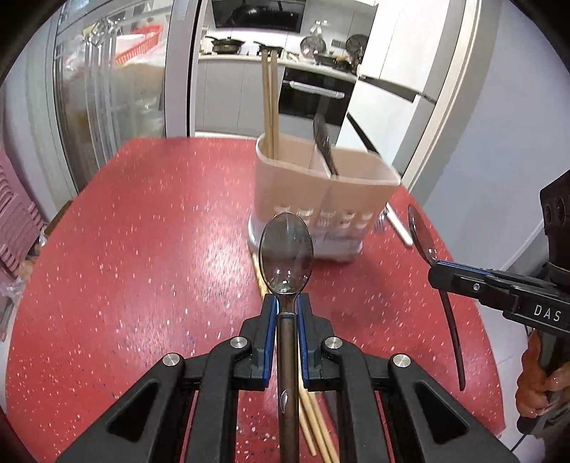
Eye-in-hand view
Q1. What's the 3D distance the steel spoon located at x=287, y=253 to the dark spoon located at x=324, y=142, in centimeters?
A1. 15.1 centimeters.

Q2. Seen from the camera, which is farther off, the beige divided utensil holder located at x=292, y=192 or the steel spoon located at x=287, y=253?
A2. The beige divided utensil holder.

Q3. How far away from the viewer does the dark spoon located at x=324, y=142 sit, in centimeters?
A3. 21.7 centimeters.

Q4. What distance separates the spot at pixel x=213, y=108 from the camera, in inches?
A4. 65.6 inches.

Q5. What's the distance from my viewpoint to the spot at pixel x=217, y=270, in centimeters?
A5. 24.9 centimeters.

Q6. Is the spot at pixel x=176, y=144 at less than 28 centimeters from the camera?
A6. No.

